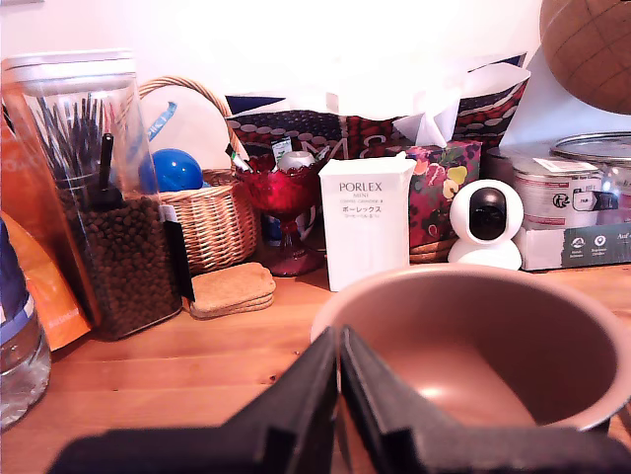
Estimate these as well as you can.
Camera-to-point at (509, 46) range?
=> 62.6 cm
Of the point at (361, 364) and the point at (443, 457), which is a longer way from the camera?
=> The point at (361, 364)
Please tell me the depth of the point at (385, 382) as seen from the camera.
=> 9.5 cm
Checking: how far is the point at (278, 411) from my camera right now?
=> 8.5 cm
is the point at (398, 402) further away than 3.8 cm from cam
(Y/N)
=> Y
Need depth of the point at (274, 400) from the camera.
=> 8.9 cm
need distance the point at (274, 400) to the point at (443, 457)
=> 4.4 cm
